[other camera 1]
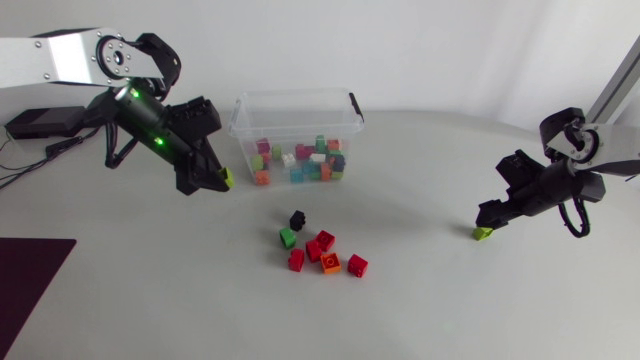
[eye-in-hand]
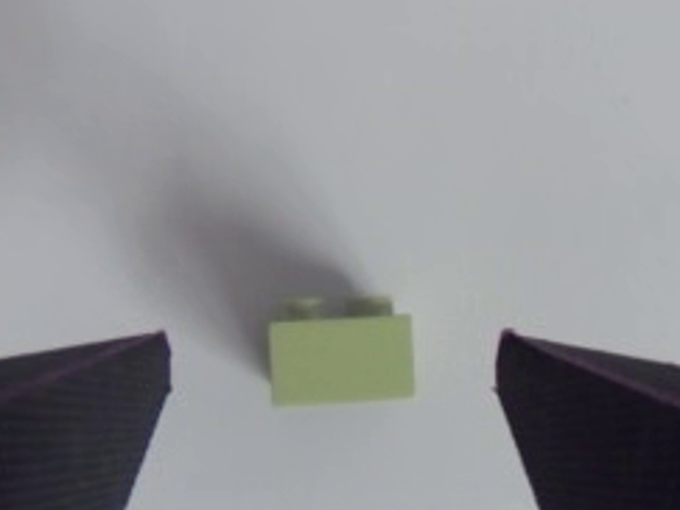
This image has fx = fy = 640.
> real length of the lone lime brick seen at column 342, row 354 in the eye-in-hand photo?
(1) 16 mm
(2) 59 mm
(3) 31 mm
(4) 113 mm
3
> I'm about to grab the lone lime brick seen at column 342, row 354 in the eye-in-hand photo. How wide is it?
18 mm
